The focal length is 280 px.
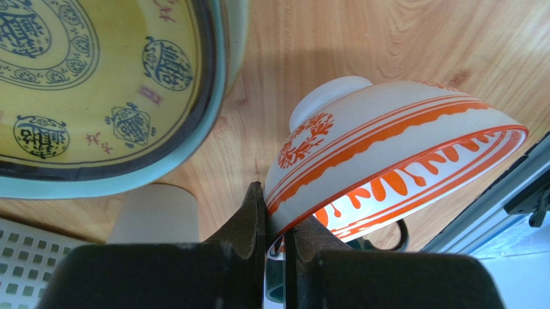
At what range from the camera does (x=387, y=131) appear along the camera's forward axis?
0.08m

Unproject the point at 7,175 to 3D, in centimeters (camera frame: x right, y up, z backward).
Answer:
(-13.5, -0.9, -13.8)

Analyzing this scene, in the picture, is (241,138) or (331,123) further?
(241,138)

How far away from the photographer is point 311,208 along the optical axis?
8.4 cm

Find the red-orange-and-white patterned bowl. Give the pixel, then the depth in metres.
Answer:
(387, 148), 0.079 metres

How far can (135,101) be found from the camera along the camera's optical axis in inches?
5.18

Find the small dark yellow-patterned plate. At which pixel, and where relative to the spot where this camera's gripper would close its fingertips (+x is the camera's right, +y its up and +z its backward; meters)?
(77, 77), offset (-0.086, 0.054, 0.030)

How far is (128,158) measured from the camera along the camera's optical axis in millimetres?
146

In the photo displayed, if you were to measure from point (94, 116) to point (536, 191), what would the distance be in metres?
0.43

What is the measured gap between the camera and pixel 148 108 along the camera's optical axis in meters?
0.13

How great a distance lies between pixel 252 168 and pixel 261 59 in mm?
100

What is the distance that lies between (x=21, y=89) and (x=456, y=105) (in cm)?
17.0

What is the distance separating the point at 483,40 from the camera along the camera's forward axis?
160 millimetres

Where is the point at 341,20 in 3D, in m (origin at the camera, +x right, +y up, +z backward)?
(0.032, 0.070, -0.142)

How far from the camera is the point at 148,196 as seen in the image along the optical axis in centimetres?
22.1

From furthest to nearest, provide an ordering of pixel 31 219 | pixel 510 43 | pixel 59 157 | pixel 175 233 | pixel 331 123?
pixel 31 219, pixel 175 233, pixel 510 43, pixel 59 157, pixel 331 123

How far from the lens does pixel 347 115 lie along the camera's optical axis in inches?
3.64

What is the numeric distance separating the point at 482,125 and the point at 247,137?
0.14 meters
